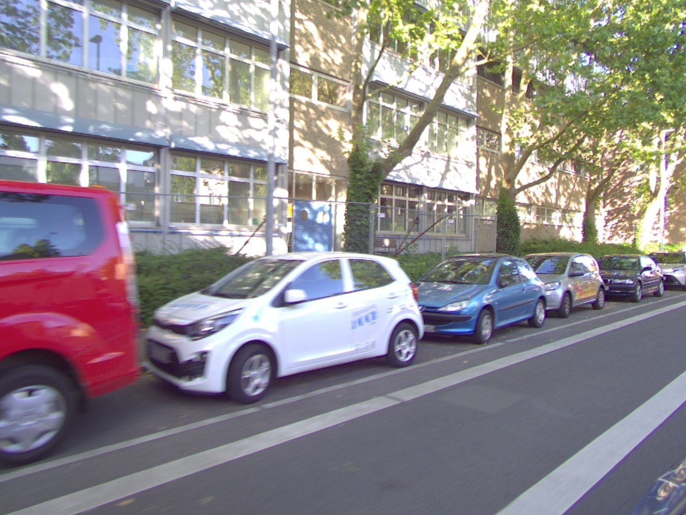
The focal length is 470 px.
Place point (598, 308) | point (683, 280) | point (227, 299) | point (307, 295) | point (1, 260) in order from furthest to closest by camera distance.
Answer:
point (683, 280) → point (598, 308) → point (307, 295) → point (227, 299) → point (1, 260)

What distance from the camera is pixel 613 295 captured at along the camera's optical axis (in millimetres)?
16376

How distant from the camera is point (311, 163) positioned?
17.7 meters

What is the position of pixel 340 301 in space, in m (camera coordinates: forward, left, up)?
(5.55, 0.04, -0.49)

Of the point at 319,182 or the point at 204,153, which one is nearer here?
the point at 204,153

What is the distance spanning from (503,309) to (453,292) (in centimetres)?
118

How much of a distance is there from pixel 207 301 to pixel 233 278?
30.6 inches

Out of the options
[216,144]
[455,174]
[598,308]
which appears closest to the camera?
[598,308]

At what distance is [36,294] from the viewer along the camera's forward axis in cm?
322

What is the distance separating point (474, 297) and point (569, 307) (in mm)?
6404

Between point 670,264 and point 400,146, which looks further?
point 670,264

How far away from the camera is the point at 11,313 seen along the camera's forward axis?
310cm

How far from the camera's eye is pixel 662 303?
1416 centimetres

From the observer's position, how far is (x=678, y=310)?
1250 centimetres

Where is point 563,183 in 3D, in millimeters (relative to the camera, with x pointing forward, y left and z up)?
(35219, -15402, 5071)

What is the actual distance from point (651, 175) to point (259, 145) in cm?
4136

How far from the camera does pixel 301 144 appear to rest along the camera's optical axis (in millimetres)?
17321

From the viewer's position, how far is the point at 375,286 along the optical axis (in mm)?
6064

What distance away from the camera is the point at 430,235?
22374mm

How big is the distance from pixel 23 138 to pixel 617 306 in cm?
1538

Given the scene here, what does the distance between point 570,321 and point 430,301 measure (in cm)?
401

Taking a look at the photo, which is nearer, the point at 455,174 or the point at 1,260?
the point at 1,260

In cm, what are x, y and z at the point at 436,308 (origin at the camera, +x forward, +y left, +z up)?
(801, -150, -81)
